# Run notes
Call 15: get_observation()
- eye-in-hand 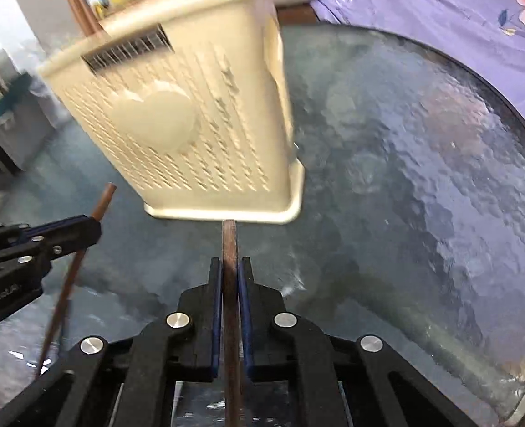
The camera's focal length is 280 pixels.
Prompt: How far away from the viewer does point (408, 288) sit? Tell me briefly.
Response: About 159 mm.

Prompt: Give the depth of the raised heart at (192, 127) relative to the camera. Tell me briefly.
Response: Close to 142 mm.

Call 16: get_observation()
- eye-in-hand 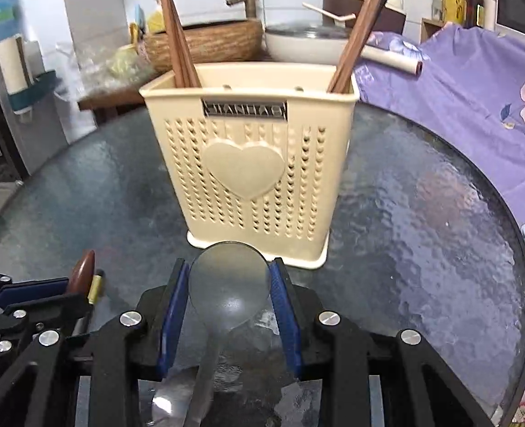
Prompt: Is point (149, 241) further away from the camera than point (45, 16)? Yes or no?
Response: No

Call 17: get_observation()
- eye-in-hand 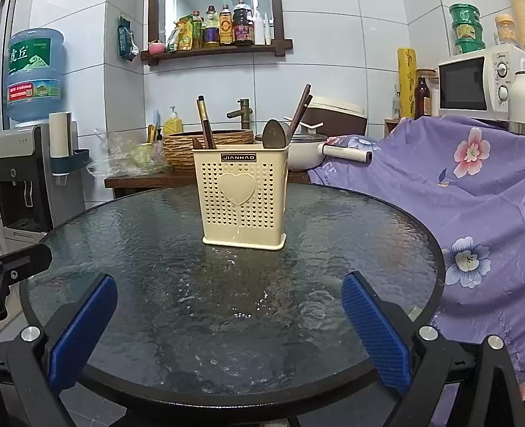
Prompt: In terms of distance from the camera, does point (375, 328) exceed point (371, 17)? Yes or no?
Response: No

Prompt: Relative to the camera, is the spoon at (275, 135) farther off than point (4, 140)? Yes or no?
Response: No

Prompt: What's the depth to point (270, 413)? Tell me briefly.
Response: Around 181 mm.

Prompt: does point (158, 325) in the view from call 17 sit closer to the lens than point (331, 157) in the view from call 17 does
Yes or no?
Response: Yes

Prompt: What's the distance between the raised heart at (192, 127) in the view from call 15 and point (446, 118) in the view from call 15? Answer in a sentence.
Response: My estimate is 258 mm.

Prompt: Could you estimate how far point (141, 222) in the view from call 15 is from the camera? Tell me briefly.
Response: Close to 237 mm.

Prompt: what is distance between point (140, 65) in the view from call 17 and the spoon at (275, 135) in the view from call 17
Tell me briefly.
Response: Looks like 1237 mm.

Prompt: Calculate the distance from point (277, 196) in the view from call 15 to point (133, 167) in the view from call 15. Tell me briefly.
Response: About 105 mm, straight-line.

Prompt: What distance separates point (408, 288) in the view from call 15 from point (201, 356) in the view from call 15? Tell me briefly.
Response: About 144 mm apart.

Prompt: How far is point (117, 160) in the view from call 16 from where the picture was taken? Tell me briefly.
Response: 405 mm, roughly.

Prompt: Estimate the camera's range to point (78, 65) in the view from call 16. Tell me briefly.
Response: Close to 667 mm.

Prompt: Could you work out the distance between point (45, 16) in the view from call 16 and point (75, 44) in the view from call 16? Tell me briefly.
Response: roughly 170 mm

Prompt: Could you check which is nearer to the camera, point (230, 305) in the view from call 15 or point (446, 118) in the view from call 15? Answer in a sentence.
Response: Point (230, 305) in the view from call 15 is the nearer one.

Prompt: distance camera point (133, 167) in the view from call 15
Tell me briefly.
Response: Somewhere near 186 mm.

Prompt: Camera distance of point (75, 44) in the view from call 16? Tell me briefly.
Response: Around 624 mm.

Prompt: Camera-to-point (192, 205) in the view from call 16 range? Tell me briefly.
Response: About 235 mm from the camera.

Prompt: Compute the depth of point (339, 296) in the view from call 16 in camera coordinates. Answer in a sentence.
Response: It's 227 mm away.

